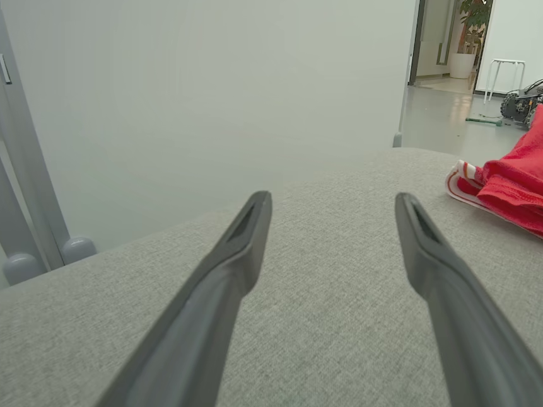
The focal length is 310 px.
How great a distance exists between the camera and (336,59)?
2.474 ft

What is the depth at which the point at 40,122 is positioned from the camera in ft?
1.485

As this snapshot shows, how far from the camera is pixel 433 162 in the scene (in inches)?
17.73

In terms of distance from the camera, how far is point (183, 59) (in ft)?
1.742

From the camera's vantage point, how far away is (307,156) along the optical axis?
81.2 centimetres

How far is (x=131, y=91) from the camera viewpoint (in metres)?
0.504

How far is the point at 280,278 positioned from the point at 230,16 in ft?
1.694

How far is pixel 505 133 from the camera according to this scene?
1890mm

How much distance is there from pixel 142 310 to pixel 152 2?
0.467 meters

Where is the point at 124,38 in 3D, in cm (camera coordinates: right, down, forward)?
(-21.3, -24.1, 47.1)

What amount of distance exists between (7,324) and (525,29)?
3831 millimetres

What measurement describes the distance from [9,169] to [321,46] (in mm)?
620

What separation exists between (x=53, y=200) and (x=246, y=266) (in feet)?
1.694

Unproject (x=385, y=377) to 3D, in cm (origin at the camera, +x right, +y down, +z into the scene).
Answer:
(5.5, 8.5, 14.8)

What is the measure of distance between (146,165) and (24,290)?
0.349 m

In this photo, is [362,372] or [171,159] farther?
[171,159]

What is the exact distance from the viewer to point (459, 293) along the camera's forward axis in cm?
6.3

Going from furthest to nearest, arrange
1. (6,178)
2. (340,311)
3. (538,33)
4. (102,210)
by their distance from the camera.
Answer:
(538,33) → (102,210) → (6,178) → (340,311)

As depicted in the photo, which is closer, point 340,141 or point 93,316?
point 93,316

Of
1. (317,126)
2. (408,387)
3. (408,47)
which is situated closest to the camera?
(408,387)

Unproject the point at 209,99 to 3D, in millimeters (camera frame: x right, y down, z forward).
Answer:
(-113, -194, 585)

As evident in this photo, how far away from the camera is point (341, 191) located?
359 mm

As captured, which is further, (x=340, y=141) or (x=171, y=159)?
(x=340, y=141)
